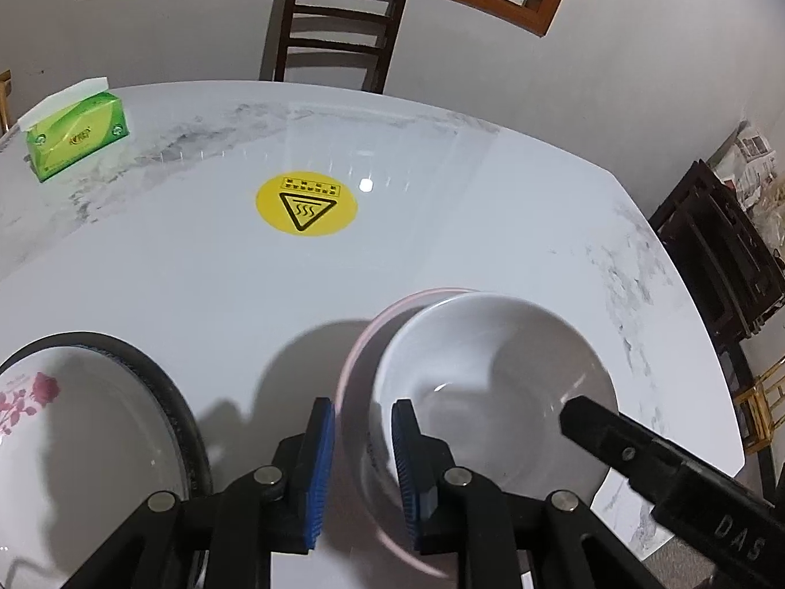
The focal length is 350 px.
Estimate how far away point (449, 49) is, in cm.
87.1
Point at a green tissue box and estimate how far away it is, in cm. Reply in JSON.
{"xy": [92, 123], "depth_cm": 28.1}
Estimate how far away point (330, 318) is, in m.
0.259
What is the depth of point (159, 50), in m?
0.718
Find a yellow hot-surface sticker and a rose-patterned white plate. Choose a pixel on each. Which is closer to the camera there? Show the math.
Yellow hot-surface sticker: at (302, 203), depth ≈ 32.1 cm
Rose-patterned white plate: at (101, 442), depth ≈ 16.4 cm
Depths: 16.4 < 32.1
Closer: rose-patterned white plate
